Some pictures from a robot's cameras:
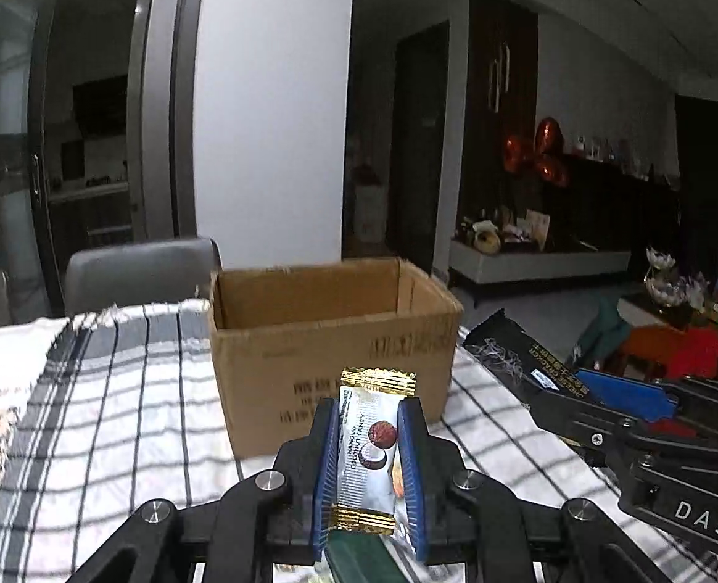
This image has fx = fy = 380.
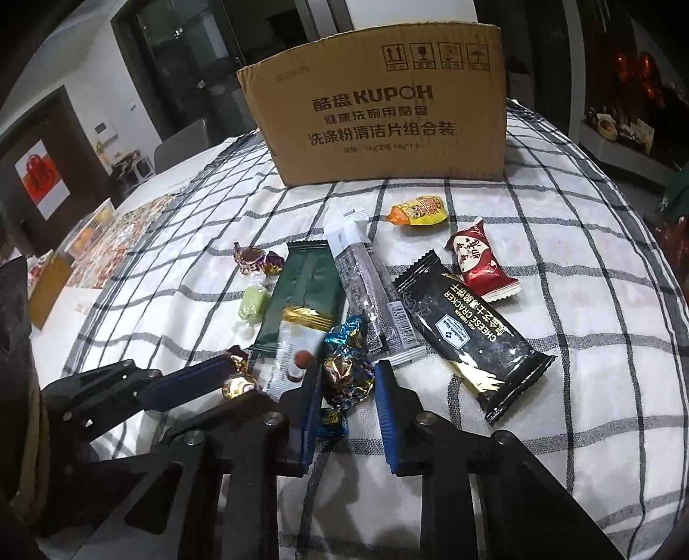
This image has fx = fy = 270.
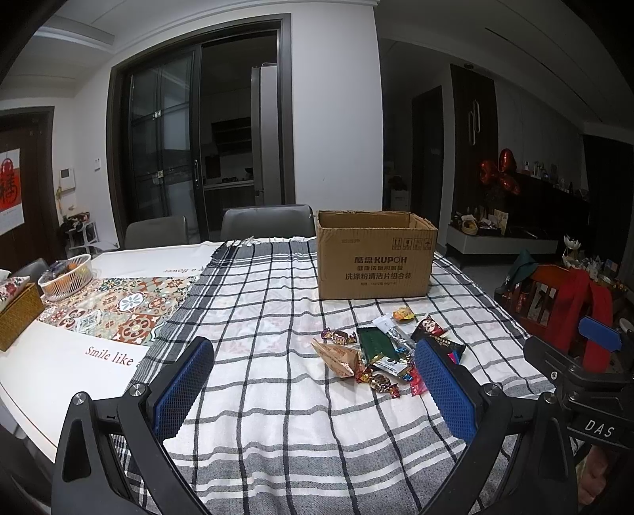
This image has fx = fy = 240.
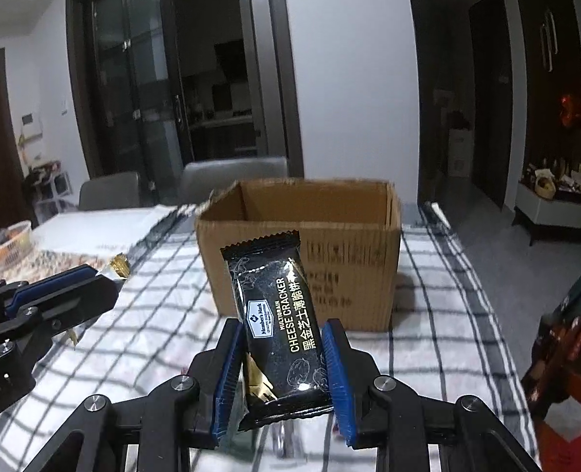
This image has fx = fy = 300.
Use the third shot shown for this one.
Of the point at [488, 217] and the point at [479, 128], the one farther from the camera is the point at [488, 217].
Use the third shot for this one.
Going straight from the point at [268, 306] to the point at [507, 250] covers 286.1 centimeters.
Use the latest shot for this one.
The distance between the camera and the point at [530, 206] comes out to 169.9 centimeters.
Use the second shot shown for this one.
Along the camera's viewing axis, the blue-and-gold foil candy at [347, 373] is 11.3 centimeters out.
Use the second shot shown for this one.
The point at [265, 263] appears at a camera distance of 18.9 centimeters.
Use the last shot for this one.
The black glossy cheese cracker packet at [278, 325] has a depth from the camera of 11.8 centimeters.
